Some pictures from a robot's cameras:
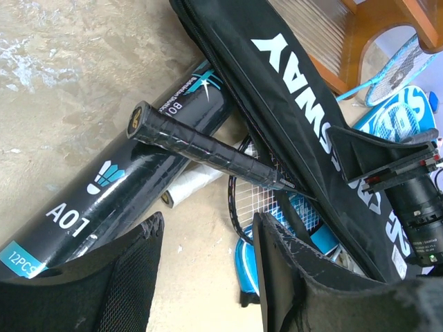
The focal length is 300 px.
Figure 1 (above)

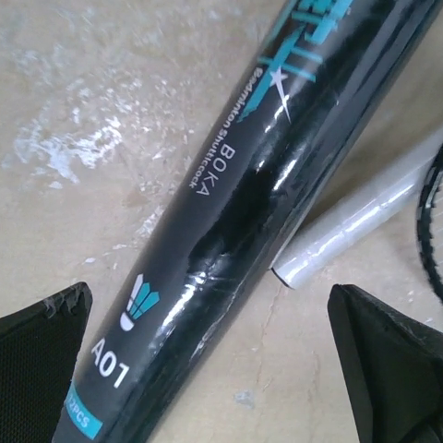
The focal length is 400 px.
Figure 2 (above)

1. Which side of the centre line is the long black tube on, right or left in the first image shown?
Left
